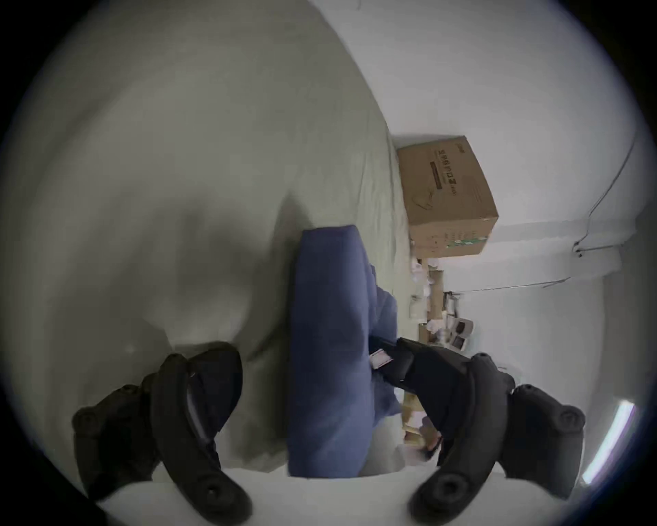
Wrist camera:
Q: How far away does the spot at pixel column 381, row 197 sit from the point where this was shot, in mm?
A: 407
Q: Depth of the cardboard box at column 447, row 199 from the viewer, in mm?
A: 849
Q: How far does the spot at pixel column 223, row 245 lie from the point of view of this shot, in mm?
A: 87
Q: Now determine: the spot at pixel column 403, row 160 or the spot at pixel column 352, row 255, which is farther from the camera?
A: spot at pixel column 403, row 160
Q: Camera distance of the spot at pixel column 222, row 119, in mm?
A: 84
